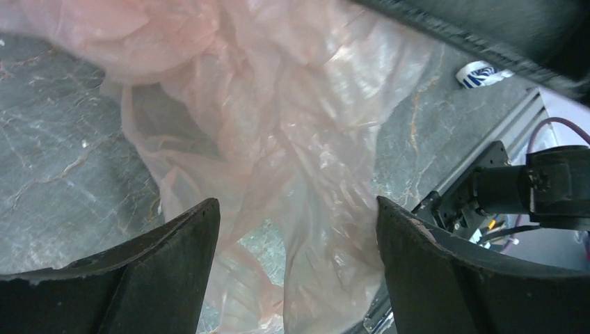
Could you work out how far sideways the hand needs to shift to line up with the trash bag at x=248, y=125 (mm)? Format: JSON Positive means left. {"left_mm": 40}
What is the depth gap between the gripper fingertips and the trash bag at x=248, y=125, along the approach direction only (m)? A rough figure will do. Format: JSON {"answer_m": 0.11}
